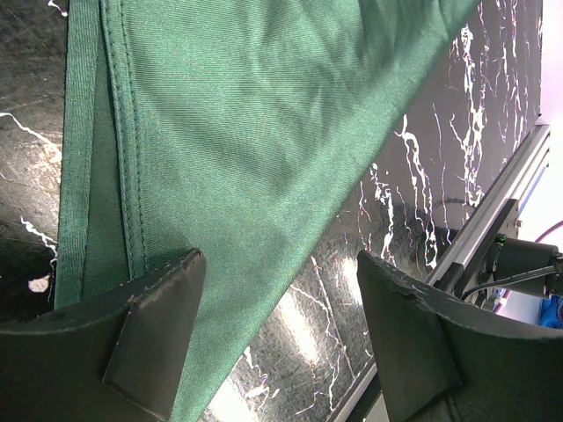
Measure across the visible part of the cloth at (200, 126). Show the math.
Physical size ~ 15.4 cm
Edge pixels: (68, 38), (333, 216)
Size in pixels = sqrt((333 - 68)**2 + (216 - 38)**2) = 319 px
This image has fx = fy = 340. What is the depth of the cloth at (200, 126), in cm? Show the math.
Depth = focal length * physical size / size in pixels = 340 * 15.4 / 319 = 16.4 cm
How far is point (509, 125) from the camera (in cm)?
43.0
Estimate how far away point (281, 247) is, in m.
0.183
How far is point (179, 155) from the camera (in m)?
0.140
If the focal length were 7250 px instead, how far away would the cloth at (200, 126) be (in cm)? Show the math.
Depth = focal length * physical size / size in pixels = 7250 * 15.4 / 319 = 350.0 cm
